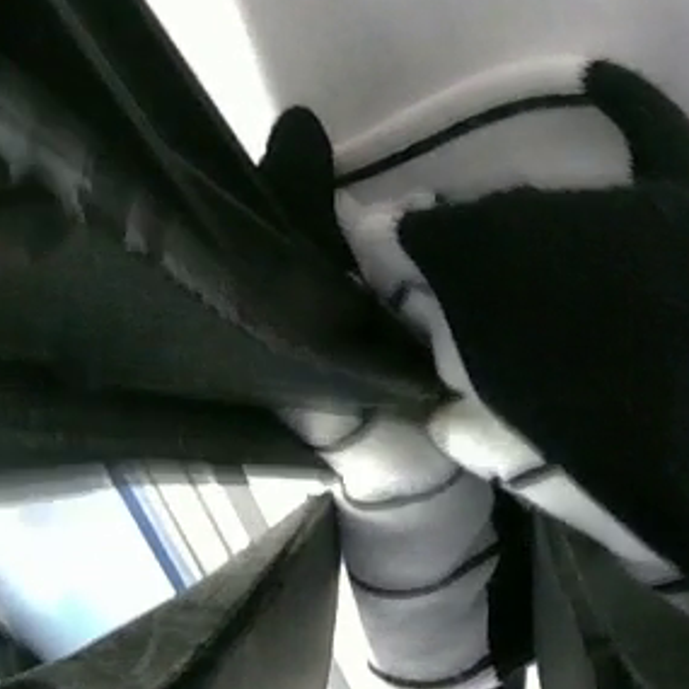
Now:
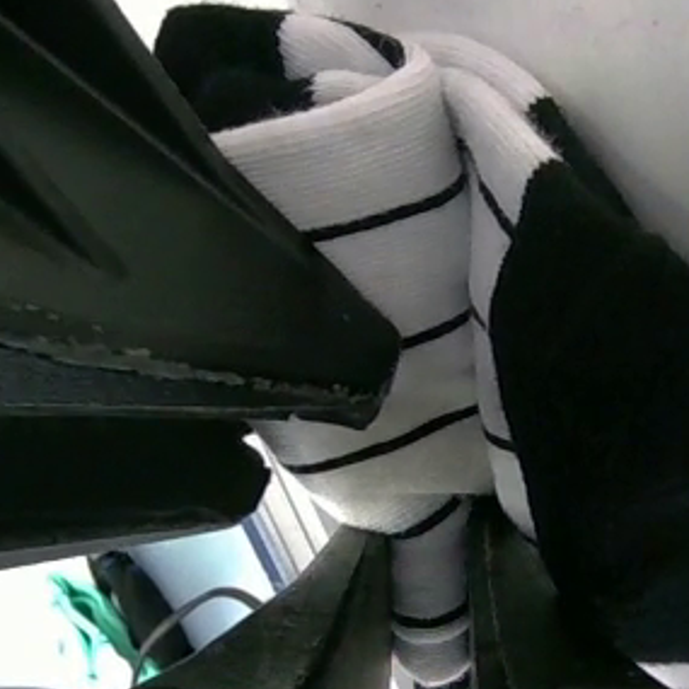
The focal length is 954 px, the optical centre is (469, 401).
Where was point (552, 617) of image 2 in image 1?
on the gripper
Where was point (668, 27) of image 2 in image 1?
out of view
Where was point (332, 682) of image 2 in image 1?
on the gripper
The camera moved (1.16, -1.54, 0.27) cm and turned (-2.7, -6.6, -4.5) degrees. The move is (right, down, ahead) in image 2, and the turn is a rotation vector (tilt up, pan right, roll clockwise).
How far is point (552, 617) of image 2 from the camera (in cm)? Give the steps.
In image 1: it moves with the camera, so can't triangulate
Estimated depth ≈ 9.6 cm
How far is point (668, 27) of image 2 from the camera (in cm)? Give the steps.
In image 1: out of view, so can't triangulate
Estimated depth ≈ 8.6 cm
